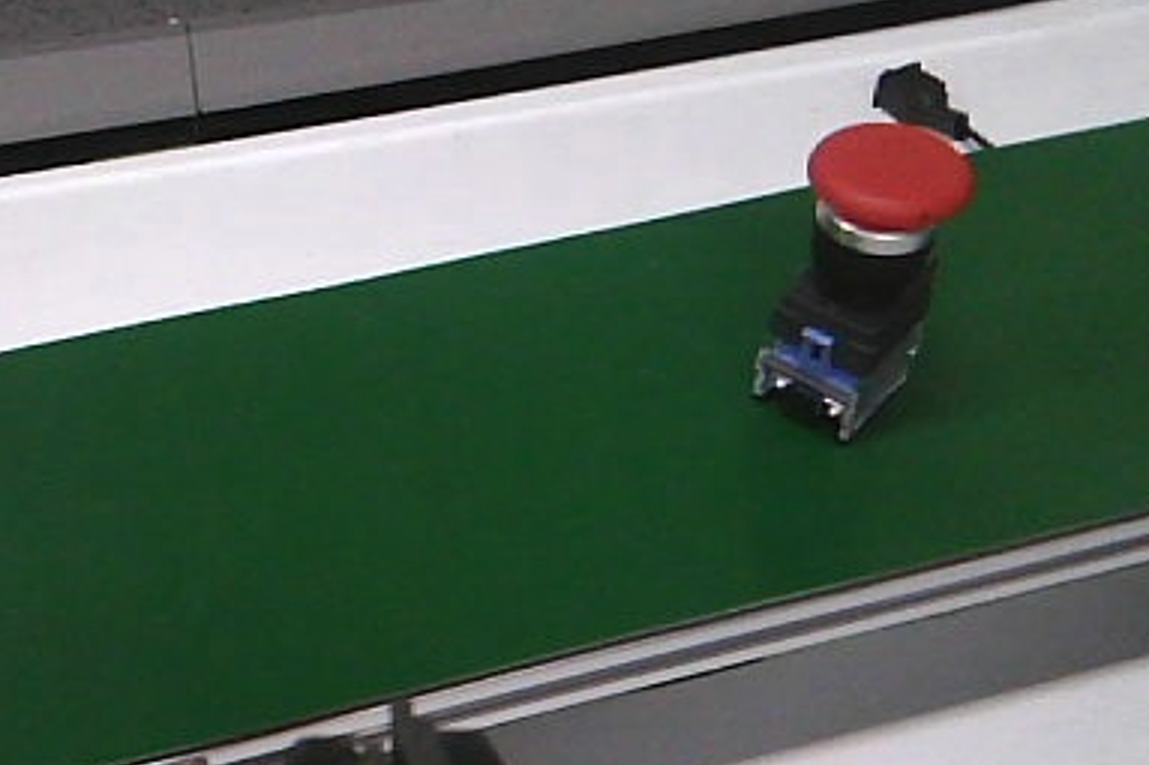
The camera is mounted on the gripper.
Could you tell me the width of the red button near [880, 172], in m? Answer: 0.037 m.
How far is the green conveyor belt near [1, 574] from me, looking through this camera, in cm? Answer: 37.9 cm.
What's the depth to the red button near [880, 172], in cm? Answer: 35.6 cm.
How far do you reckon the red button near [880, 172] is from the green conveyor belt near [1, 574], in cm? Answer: 23.9 cm.
